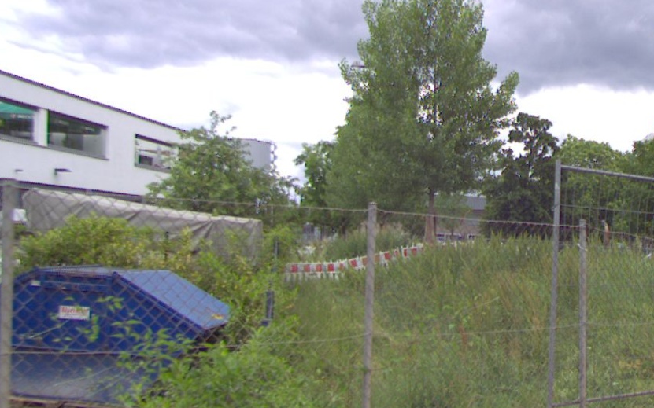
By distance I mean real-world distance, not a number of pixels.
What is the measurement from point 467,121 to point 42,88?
17.3m

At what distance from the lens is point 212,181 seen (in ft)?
78.2

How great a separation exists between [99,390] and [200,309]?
193 centimetres

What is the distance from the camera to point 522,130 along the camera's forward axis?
207ft

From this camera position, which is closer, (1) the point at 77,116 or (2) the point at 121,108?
(1) the point at 77,116

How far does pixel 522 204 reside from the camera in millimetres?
61365

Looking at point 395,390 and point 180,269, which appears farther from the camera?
point 180,269

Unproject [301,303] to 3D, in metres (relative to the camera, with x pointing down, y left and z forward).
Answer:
(2.27, 0.54, 18.55)

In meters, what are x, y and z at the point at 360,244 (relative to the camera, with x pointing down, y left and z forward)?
(1.43, -1.26, 28.64)

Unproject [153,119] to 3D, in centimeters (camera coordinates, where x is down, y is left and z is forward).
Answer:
(-400, 841, 4151)

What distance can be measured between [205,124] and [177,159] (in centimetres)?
135

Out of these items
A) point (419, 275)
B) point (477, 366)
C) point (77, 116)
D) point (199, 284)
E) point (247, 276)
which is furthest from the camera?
point (77, 116)

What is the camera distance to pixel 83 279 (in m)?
13.1

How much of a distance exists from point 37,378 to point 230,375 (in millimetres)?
9091

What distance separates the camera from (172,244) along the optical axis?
17.3 meters

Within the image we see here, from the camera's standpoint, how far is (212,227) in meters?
18.6

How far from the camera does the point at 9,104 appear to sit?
3446 cm

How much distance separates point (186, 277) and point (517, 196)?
49730mm

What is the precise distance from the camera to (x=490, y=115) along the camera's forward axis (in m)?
25.6

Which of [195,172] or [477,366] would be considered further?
[195,172]

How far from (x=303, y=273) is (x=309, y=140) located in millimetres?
51187

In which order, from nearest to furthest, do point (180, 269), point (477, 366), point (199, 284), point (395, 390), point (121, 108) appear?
point (477, 366), point (395, 390), point (199, 284), point (180, 269), point (121, 108)

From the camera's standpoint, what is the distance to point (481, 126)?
25.9 m
